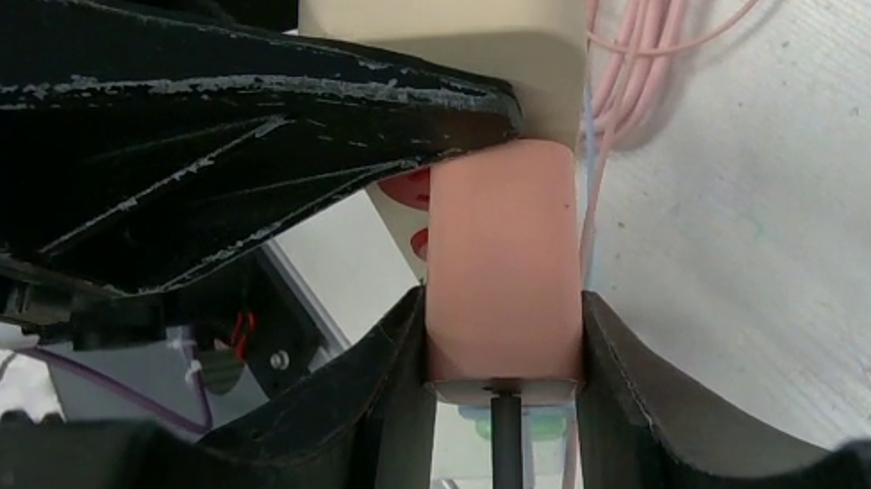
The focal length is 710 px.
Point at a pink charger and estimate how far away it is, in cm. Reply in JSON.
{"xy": [506, 309], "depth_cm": 11.6}
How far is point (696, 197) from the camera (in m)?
0.325
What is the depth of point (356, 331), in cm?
46.9
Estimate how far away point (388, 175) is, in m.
0.123
